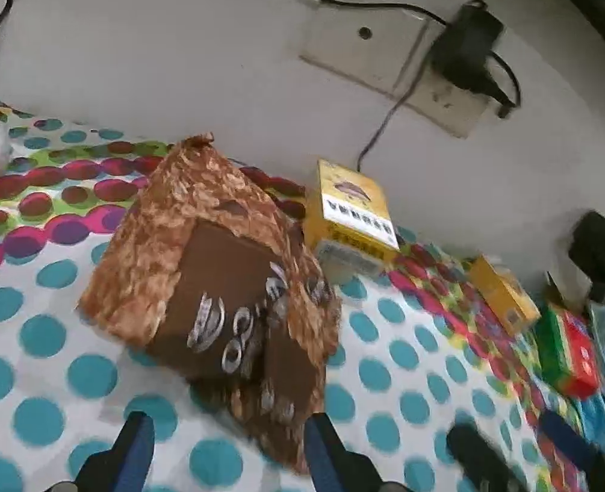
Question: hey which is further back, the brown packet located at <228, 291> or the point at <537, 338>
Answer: The point at <537, 338>.

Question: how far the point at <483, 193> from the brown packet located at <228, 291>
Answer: 12.8 inches.

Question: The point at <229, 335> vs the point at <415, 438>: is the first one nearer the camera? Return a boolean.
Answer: True

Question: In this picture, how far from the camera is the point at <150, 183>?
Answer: 5.1 inches.

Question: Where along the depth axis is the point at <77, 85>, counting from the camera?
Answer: 11.0 inches.

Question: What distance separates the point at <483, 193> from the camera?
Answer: 14.0 inches.

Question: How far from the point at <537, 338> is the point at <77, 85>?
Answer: 21.3 inches.

